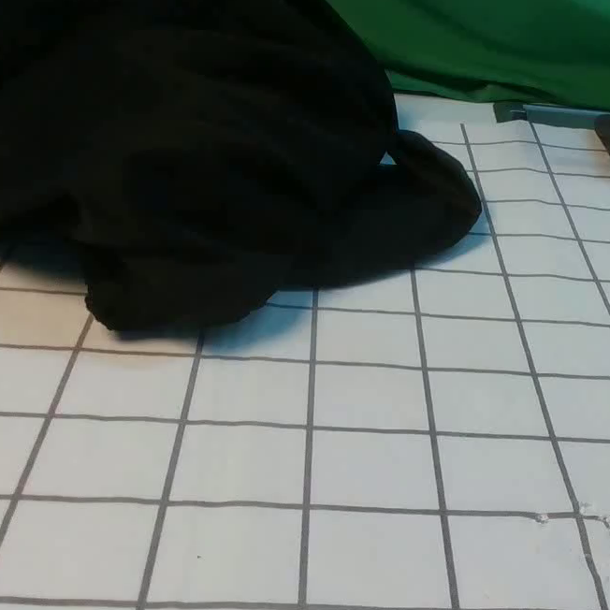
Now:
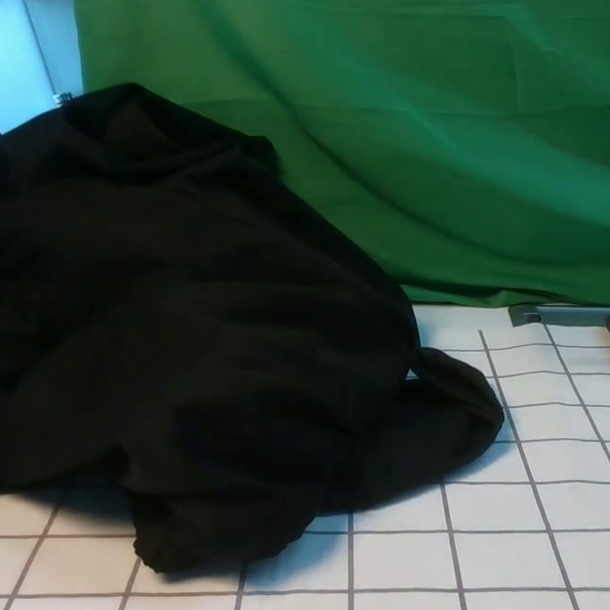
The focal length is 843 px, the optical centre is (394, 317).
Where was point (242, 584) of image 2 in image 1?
[200, 347]
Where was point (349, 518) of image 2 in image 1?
[314, 295]
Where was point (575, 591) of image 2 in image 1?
[540, 377]
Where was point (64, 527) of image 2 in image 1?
[10, 280]
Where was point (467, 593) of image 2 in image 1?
[431, 371]
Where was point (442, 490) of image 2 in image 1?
[412, 275]
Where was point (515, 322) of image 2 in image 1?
[500, 118]
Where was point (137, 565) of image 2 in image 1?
[89, 322]
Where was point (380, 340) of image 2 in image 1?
[357, 113]
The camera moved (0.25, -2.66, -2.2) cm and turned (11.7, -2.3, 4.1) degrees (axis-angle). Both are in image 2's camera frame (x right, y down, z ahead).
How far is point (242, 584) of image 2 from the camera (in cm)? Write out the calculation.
Same point in image 1: (200, 347)
Lens distortion: small
Without the rotation = (200, 347) rotated by (-11.7, 2.3, -4.1) degrees = (239, 535)
Parallax in y = 535 - 584 = -49 px
Pixels from centre = 535 - 317 = 218 px
Depth = (focal length · move down - pixels from centre · move ahead) / parallax = (843 · (-2.66) - 218 · (-2.2)) / (-49) = (-2242.38 - (-479.6)) / (-49) = -1762.78 / (-49) = 36.0 cm
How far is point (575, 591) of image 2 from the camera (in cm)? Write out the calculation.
Same point in image 1: (540, 377)
Lens distortion: small
Without the rotation = (540, 377) rotated by (-11.7, 2.3, -4.1) degrees = (591, 544)
Parallax in y = 544 - 591 = -47 px
Pixels from centre = 544 - 317 = 227 px
Depth = (focal length · move down - pixels from centre · move ahead) / parallax = (843 · (-2.66) - 227 · (-2.2)) / (-47) = (-2242.38 - (-499.4)) / (-47) = -1742.98 / (-47) = 37.1 cm
